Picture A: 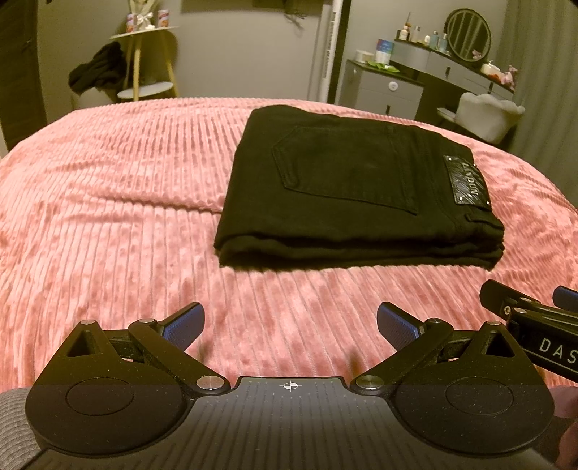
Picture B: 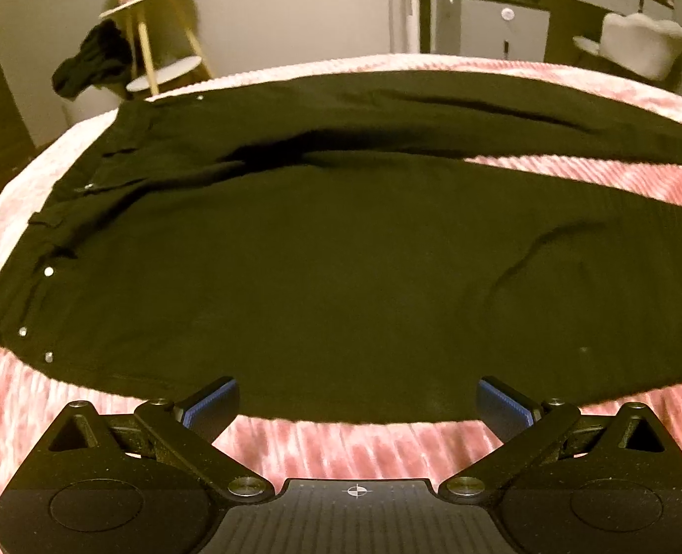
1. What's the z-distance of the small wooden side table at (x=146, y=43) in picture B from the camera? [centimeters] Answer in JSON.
{"answer_cm": 126.1}
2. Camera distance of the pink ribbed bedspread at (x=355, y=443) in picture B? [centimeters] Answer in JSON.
{"answer_cm": 21.0}
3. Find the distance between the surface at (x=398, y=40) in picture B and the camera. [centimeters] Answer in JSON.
{"answer_cm": 175.7}
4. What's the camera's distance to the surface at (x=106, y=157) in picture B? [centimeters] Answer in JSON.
{"answer_cm": 43.6}
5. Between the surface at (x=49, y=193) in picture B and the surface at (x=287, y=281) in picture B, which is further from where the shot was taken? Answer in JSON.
{"answer": "surface at (x=49, y=193) in picture B"}
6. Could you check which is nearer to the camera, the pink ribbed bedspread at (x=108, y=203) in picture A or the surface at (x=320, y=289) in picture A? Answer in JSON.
{"answer": "surface at (x=320, y=289) in picture A"}
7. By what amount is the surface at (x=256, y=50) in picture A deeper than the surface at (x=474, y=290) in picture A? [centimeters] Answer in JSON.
{"answer_cm": 148.0}
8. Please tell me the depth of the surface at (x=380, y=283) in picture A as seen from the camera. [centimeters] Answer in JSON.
{"answer_cm": 23.5}
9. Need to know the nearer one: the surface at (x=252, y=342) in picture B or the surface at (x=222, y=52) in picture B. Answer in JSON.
{"answer": "surface at (x=252, y=342) in picture B"}
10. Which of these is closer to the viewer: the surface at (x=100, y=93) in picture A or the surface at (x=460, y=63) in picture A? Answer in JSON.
{"answer": "surface at (x=460, y=63) in picture A"}
